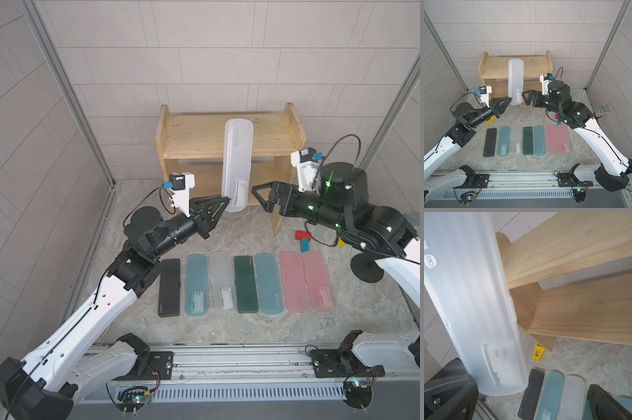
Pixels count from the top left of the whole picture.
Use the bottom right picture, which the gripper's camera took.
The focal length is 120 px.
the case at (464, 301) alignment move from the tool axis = left: 0.06 meters, then up: 0.06 meters
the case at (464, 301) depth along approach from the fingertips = 0.04 meters
